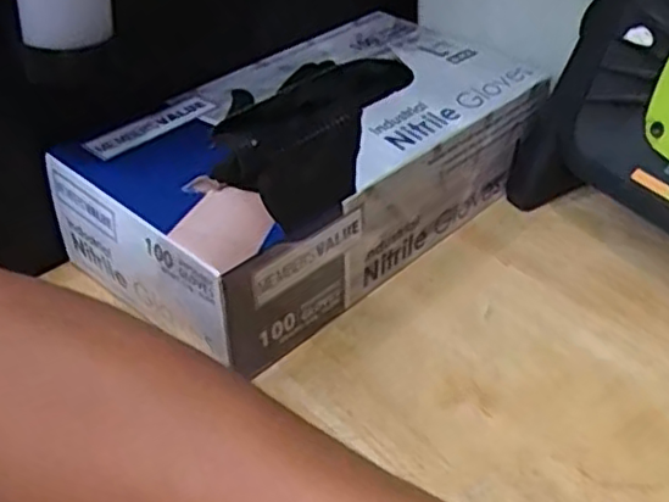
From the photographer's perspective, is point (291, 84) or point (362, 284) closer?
point (362, 284)

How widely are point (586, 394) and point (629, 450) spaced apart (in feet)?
0.094

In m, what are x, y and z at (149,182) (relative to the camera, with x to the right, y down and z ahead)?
(-0.079, -0.029, 0.332)

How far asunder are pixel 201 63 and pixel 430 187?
0.130 meters

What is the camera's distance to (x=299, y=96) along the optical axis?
0.375 metres

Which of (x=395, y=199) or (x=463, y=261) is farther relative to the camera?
(x=463, y=261)

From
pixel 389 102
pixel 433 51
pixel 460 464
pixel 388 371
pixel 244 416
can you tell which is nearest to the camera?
pixel 244 416

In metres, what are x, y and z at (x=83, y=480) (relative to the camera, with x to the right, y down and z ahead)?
(-0.072, 0.066, 0.223)

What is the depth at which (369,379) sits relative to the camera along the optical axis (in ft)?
1.035

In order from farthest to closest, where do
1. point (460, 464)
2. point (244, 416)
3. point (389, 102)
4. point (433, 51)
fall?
point (433, 51) > point (389, 102) > point (460, 464) > point (244, 416)

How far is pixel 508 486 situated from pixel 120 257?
0.603ft

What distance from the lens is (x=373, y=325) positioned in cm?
34.0

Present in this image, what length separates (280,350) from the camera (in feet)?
1.064

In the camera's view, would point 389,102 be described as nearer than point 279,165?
No

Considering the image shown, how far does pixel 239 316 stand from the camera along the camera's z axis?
29.6cm

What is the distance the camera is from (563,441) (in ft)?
0.949

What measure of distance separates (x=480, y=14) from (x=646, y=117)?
11.7cm

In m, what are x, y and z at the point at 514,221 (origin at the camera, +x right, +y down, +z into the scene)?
(0.094, -0.016, 0.400)

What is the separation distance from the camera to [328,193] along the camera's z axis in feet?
1.019

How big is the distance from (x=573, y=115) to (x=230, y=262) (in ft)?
0.622

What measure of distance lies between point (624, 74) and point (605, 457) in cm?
17.0

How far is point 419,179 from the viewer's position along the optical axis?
344 mm

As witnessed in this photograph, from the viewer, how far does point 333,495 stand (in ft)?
0.680
